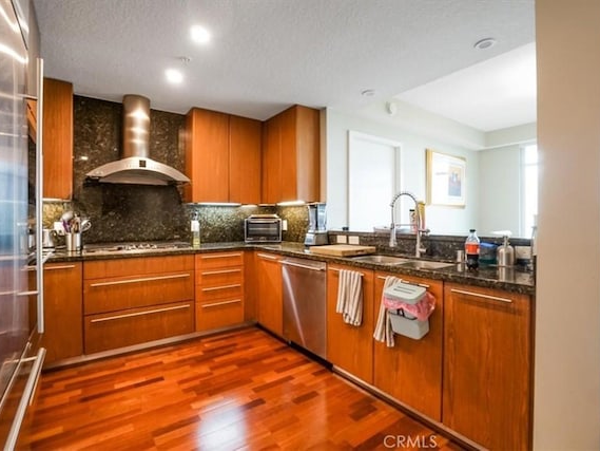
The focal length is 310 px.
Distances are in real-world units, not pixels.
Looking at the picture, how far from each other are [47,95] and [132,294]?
5.94 ft

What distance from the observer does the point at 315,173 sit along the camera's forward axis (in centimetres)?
343

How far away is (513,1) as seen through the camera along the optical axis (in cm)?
170

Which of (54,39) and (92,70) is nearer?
(54,39)

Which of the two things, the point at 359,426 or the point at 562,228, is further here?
the point at 359,426

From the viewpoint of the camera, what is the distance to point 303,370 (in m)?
2.40

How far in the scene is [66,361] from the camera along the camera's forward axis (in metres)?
2.38

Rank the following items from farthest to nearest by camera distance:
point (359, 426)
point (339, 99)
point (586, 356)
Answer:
point (339, 99)
point (359, 426)
point (586, 356)

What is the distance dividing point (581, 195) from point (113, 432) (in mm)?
2488

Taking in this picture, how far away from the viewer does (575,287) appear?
1.19m

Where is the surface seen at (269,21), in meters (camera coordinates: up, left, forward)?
(1.24, 0.19, 1.86)

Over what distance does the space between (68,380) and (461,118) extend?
570cm

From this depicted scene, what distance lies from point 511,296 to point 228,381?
1871 millimetres

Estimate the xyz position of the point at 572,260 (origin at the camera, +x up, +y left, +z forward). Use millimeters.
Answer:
(-132, -1033, 1194)

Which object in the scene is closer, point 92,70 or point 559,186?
point 559,186

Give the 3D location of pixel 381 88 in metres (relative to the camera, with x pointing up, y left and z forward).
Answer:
(1.28, -0.75, 2.86)

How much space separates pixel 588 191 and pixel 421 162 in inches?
141

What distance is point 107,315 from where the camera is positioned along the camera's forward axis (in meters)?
2.52

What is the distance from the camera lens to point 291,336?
9.09 feet

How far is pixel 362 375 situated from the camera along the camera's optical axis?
6.95 feet

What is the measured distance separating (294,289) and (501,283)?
1.66 m

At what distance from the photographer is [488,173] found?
18.9 ft

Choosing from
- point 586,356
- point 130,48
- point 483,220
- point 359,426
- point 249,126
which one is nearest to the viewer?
point 586,356
